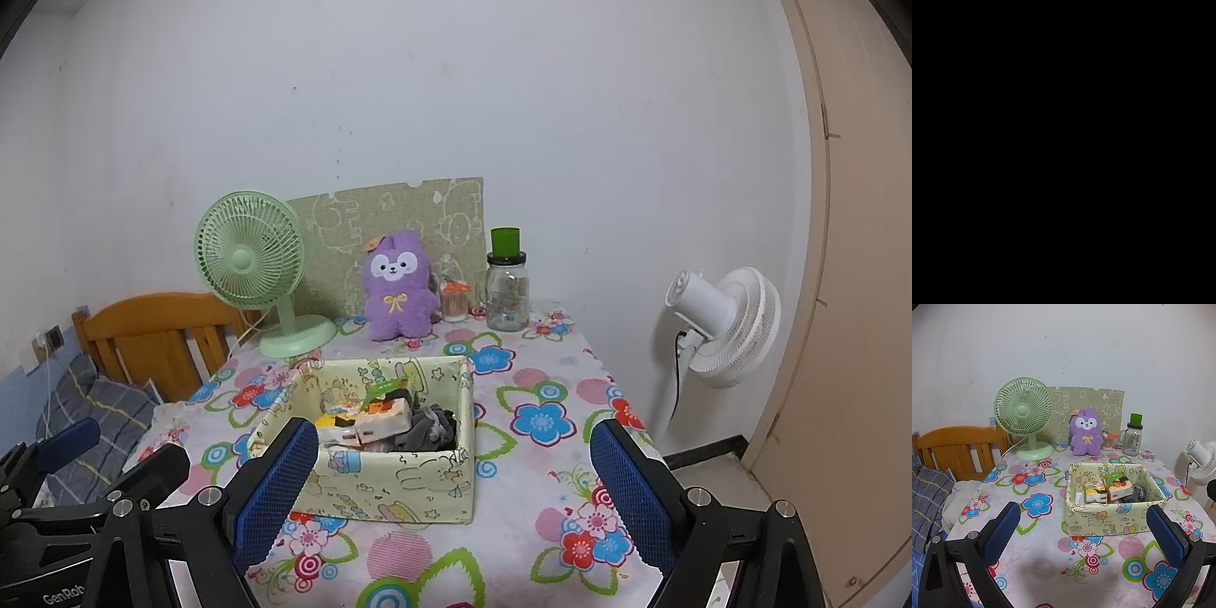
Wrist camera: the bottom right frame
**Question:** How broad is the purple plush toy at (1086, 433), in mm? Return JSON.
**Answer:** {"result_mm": 135}

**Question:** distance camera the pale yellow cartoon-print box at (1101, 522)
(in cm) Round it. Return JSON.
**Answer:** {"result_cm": 26}

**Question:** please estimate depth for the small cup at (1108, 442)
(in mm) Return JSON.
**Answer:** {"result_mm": 690}

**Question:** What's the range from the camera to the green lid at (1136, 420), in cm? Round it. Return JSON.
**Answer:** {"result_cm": 60}

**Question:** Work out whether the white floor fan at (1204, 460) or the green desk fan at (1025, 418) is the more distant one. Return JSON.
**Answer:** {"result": "white floor fan"}

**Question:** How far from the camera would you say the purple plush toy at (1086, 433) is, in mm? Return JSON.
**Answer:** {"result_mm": 624}

